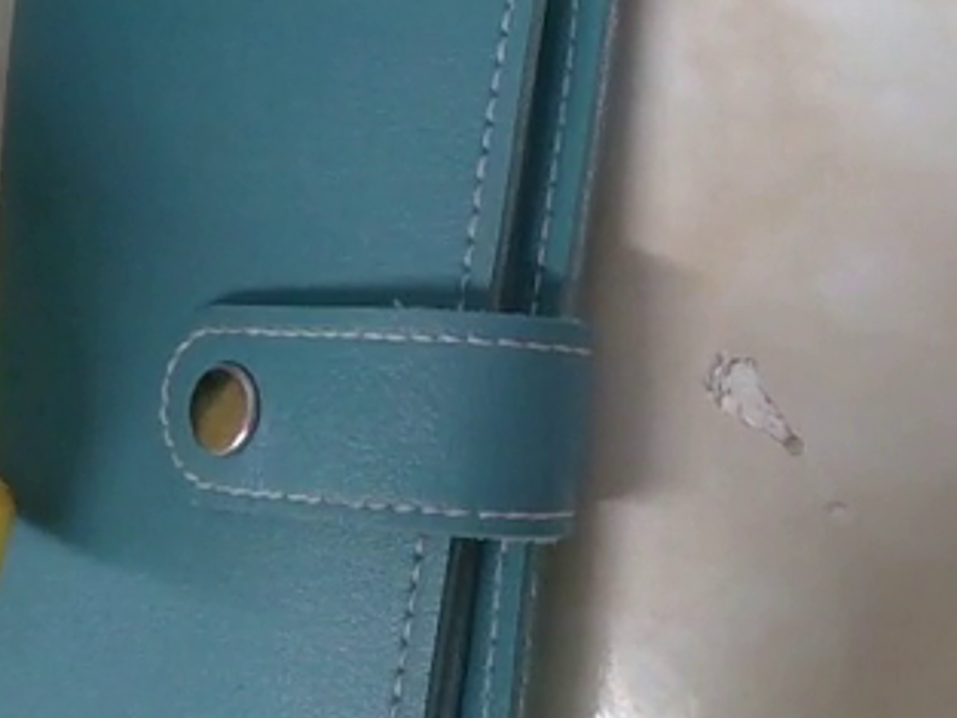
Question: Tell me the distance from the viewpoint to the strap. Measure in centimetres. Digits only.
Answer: 11.4

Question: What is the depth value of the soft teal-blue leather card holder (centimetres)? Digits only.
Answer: 12.7

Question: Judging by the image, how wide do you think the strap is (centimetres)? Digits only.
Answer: 2.0

